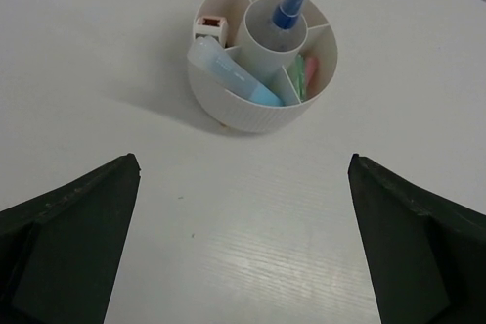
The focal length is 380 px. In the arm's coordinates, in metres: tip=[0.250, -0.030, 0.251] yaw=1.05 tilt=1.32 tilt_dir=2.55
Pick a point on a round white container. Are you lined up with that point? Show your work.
Round white container: at (229, 3)
Spot straight below the gripper: (180, 243)
Error right in the image ~ 0.025 m
Error up in the image ~ 0.232 m
Image right, in the arm's axes = (cos(yaw), sin(yaw)) = (cos(1.05), sin(1.05)) = (0.498, 0.867)
Image up, in the arm's axes = (-sin(yaw), cos(yaw)) = (-0.867, 0.498)
Move = error right * image right + error up * image up = 0.025 * (0.498, 0.867) + 0.232 * (-0.867, 0.498) = (-0.189, 0.137) m
Goal = tip + move = (0.250, -0.030) + (-0.189, 0.137) = (0.061, 0.107) m
Distance to move = sqrt((-0.189)**2 + 0.137**2) = 0.233 m
Lined up (within 0.02 m)? 0.233 >= 0.02, so no
